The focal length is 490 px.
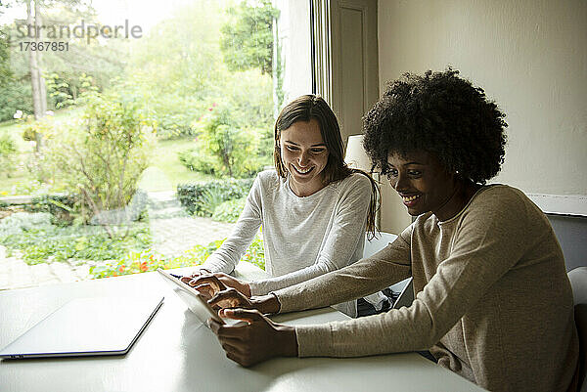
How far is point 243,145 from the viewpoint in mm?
3303

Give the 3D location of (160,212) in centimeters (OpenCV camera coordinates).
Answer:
(-84, 11, 311)

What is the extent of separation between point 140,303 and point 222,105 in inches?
80.4

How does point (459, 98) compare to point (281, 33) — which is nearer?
point (459, 98)

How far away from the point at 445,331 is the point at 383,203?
229 centimetres

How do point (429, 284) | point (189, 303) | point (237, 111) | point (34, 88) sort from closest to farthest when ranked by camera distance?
point (429, 284) < point (189, 303) < point (34, 88) < point (237, 111)

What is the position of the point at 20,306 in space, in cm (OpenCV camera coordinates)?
(-80, 32, 144)

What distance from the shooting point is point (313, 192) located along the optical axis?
1.84 metres

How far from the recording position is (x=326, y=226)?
1.78 metres

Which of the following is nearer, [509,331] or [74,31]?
[509,331]

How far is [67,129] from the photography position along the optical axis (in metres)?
2.80

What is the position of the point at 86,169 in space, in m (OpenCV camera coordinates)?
(-1.20, -0.15, 2.86)

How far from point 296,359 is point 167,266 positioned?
234 cm

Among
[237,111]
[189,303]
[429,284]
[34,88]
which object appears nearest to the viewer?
[429,284]

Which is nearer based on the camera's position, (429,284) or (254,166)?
(429,284)

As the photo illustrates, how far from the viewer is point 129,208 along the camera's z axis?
3004mm

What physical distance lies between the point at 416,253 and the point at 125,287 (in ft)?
3.02

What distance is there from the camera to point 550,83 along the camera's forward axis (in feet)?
6.70

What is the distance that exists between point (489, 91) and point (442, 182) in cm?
140

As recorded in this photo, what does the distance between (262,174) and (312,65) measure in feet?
4.91

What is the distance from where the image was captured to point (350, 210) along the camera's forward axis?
1.69 m

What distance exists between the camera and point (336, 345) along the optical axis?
0.98 meters

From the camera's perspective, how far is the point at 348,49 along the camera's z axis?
3174 mm
